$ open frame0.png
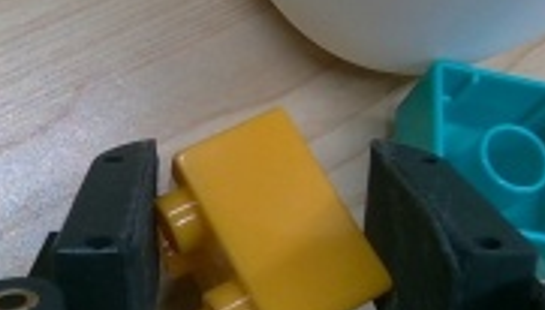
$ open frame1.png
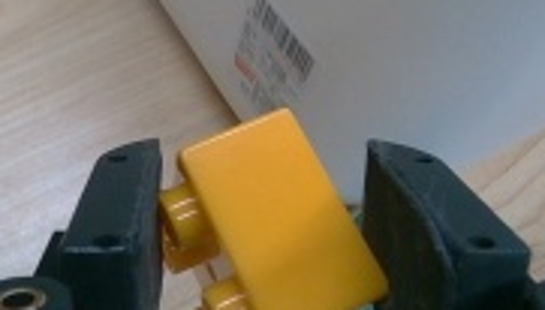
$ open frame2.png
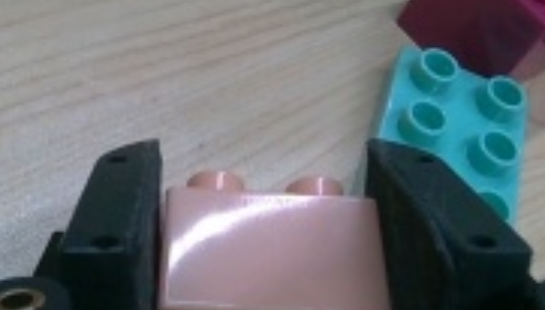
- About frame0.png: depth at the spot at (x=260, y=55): 14.1 centimeters
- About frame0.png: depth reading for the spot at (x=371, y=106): 14.3 centimeters
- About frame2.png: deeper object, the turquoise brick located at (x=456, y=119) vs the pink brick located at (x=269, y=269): the turquoise brick
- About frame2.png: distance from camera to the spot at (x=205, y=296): 8.4 centimeters
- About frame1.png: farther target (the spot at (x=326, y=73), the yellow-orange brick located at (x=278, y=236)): the spot at (x=326, y=73)
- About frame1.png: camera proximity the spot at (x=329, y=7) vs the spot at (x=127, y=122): the spot at (x=329, y=7)
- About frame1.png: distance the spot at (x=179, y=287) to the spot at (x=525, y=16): 11.5 centimeters
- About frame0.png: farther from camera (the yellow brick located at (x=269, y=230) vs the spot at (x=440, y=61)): the spot at (x=440, y=61)
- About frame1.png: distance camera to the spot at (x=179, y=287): 18.8 centimeters
